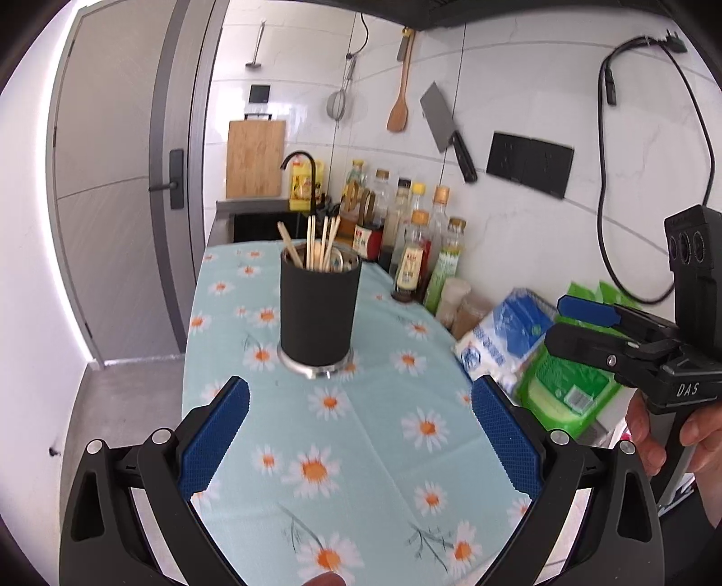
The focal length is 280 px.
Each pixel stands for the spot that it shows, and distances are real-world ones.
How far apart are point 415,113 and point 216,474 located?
84.8 centimetres

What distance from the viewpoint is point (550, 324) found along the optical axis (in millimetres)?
341

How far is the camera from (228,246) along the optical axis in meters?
0.751

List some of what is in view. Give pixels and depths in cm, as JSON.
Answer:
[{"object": "black utensil holder", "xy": [319, 311], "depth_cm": 34.1}, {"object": "daisy tablecloth", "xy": [384, 451], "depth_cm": 29.7}]

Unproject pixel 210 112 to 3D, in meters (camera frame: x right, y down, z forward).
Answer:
(-0.651, -0.807, 0.852)

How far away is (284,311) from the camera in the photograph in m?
0.363

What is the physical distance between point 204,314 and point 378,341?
0.329 metres

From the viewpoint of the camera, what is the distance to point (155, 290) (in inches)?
45.72

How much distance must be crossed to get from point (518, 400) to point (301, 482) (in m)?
0.350

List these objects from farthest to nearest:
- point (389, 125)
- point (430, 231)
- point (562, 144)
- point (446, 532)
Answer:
point (389, 125) > point (430, 231) > point (562, 144) > point (446, 532)

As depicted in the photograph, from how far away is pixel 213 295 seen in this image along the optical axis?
20.80 inches

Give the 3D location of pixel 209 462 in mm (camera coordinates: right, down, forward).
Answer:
(-50, 52, 69)

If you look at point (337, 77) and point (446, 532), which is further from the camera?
point (337, 77)

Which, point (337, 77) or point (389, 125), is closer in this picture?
point (389, 125)

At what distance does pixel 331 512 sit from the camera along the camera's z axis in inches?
8.71

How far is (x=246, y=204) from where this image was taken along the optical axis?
1.141 m

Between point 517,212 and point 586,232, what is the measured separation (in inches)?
5.52

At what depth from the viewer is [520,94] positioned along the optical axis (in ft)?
1.102
